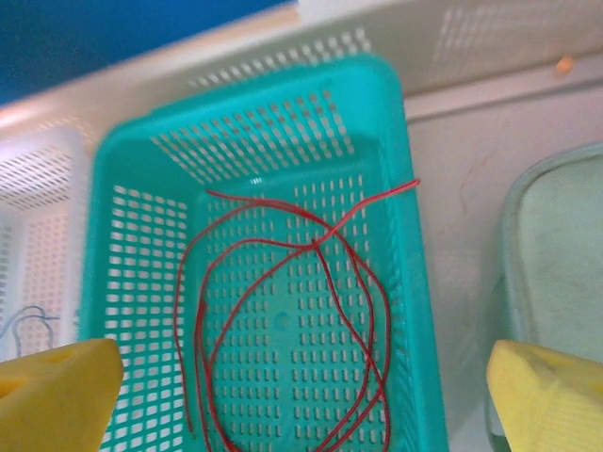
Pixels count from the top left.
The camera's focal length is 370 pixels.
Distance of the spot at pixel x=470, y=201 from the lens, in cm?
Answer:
30.2
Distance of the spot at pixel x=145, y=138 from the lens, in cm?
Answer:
31.8
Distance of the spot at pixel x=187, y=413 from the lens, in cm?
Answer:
34.1
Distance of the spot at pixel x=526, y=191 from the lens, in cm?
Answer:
20.7
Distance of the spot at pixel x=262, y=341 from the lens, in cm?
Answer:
34.0
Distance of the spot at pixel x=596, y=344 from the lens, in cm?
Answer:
18.5
